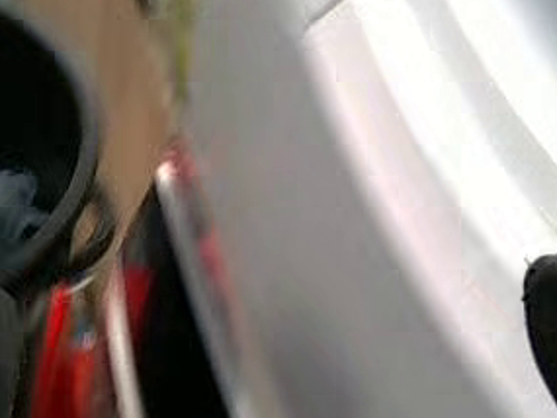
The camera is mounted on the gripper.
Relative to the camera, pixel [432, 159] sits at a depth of 16.7 cm.
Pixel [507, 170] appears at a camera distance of 16.4 cm.
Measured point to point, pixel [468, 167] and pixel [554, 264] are 6.4 cm apart.
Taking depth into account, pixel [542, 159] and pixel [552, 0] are 3.3 cm apart.
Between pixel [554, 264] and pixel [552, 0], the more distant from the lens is pixel [552, 0].
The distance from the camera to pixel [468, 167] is 16.5 cm.
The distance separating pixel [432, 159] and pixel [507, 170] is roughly 1.5 cm.
